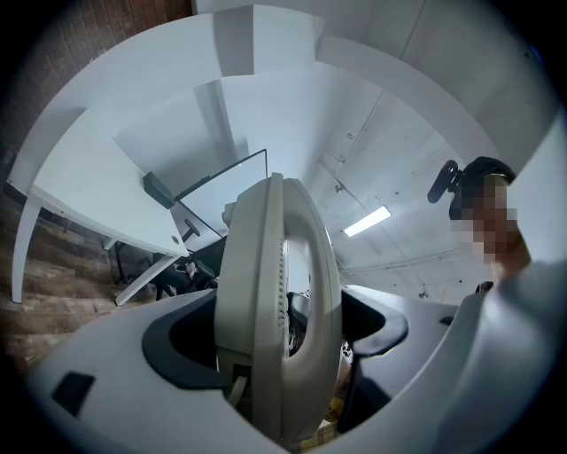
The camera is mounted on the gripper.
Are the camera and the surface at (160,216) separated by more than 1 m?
no

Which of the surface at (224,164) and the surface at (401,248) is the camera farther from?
surface at (401,248)

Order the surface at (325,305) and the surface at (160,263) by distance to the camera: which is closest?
surface at (325,305)

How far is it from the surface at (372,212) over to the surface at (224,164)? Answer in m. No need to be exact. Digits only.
2.1

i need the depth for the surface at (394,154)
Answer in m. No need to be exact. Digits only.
1.4

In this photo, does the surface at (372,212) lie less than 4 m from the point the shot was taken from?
yes

